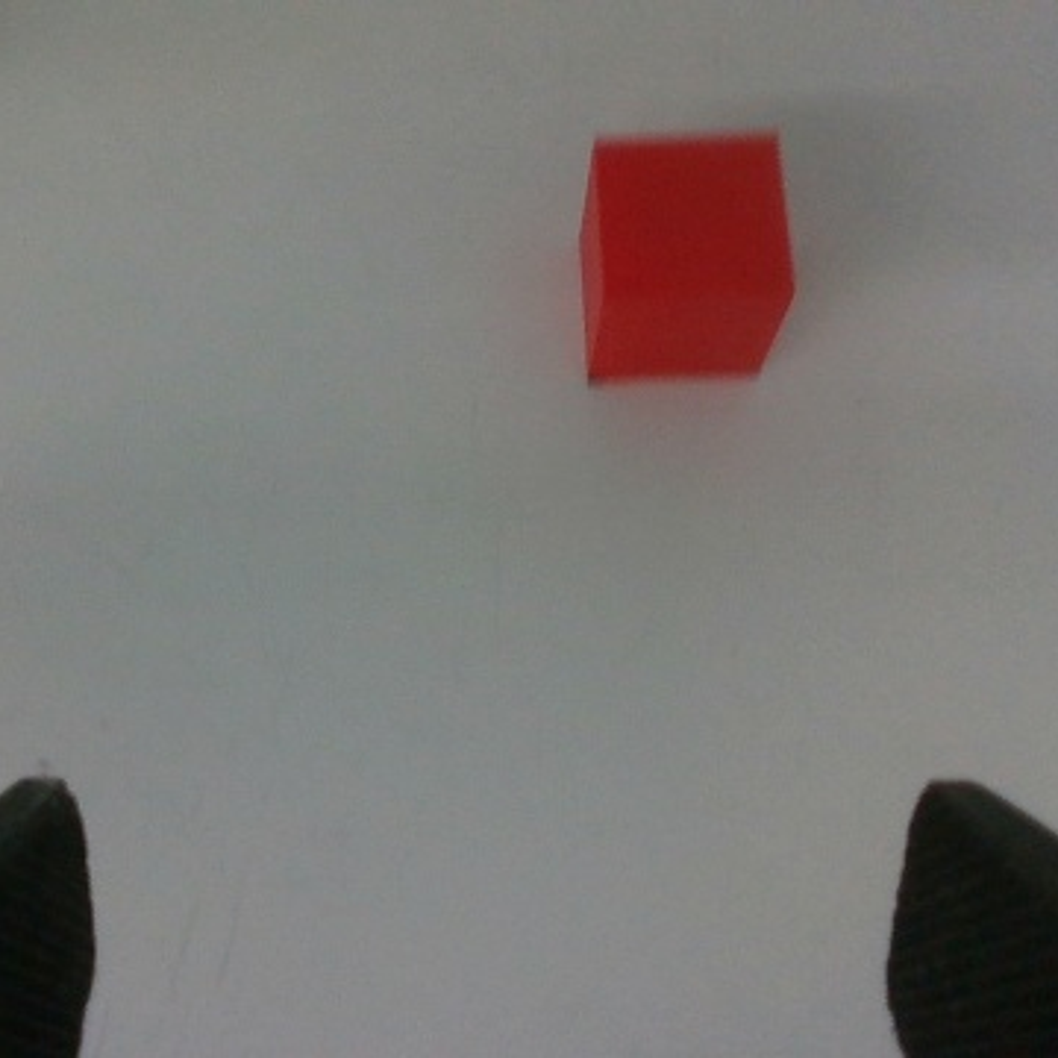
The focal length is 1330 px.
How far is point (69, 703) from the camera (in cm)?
36.7
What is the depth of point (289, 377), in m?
0.395
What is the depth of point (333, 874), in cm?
35.2
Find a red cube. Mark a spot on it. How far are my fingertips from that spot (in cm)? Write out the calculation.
Where the fingertips would meet: pixel (491, 880), depth ≈ 11.9 cm
Red cube: pixel (689, 277), depth ≈ 34.8 cm
Ahead = object depth − fingertip depth = 34.8 − 11.9 = 22.9 cm
Right of the fingertips ≈ 6.4 cm
Down from the fingertips ≈ -9.6 cm
Straight-line distance = √(ahead² + right² + down²) = √(22.9² + 6.4² + (-9.6)²) = 25.6 cm
